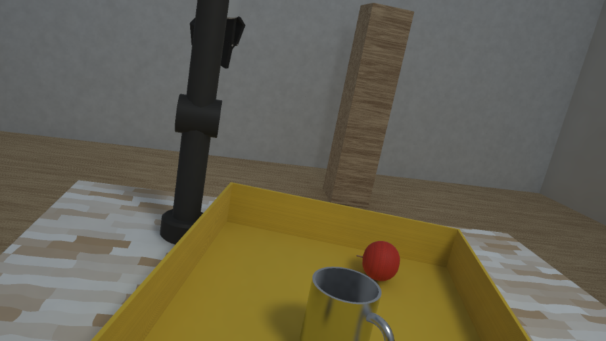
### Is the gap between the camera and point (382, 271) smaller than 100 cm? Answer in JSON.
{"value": true}

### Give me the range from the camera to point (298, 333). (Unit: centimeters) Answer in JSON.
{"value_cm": 53.9}

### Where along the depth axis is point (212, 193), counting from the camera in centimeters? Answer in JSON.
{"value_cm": 283.1}

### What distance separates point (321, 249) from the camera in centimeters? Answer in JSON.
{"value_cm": 77.2}

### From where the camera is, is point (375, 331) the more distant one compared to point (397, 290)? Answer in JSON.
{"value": false}

